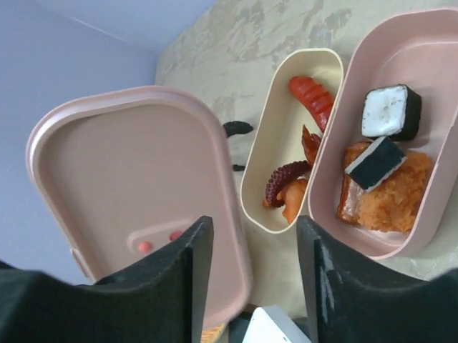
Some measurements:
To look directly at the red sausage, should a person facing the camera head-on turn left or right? Left
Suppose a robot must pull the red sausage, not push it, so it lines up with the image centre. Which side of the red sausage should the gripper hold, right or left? Left
